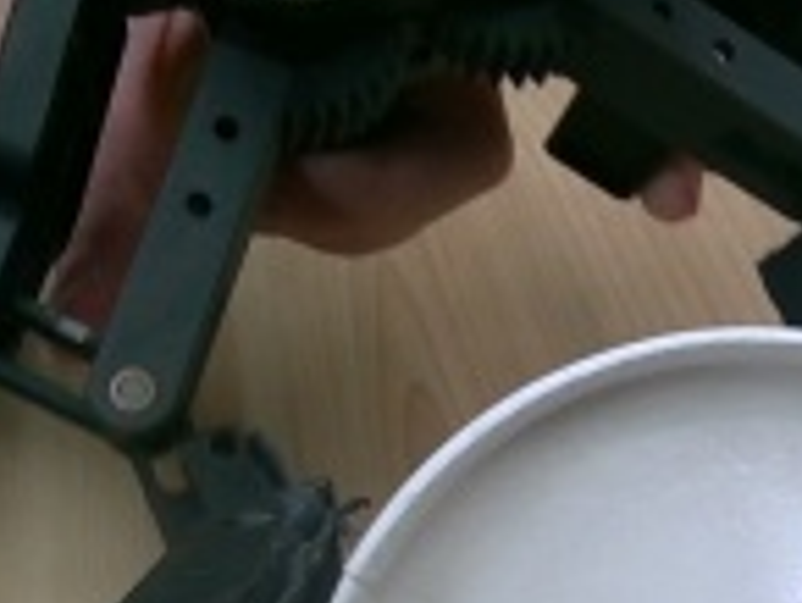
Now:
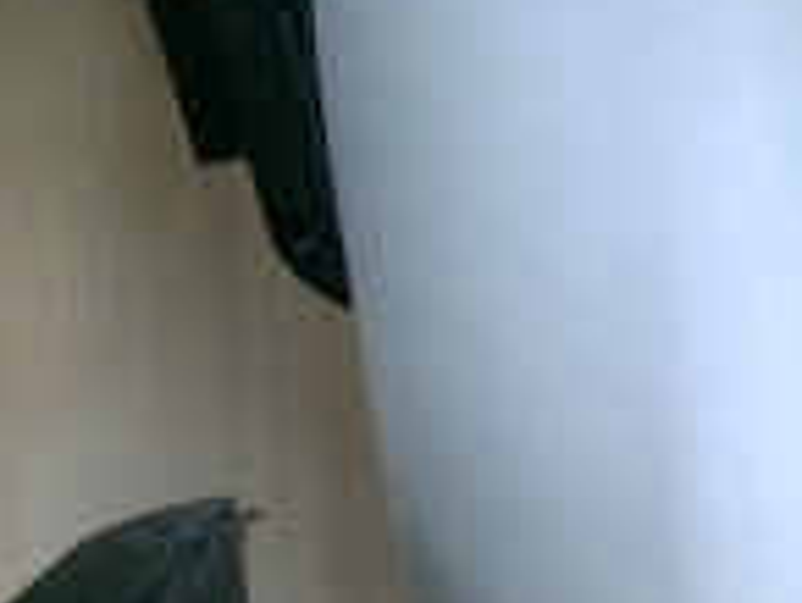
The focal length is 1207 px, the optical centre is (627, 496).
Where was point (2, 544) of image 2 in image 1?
out of view
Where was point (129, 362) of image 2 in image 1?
out of view
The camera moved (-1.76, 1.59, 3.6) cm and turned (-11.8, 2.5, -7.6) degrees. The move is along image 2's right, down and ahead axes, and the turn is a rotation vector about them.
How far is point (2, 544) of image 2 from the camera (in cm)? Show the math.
Match in image 1: out of view, so can't triangulate
Depth: about 21.3 cm
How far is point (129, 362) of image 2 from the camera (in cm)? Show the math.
Match in image 1: out of view, so can't triangulate
Depth: about 22.6 cm
